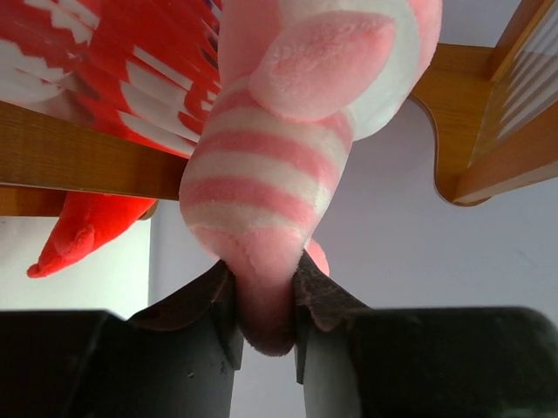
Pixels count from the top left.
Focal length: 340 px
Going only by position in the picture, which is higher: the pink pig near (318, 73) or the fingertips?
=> The pink pig near (318, 73).
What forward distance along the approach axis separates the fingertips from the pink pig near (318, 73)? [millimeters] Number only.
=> 18
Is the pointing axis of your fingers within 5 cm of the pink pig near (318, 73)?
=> No.
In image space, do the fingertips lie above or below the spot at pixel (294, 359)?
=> Above.
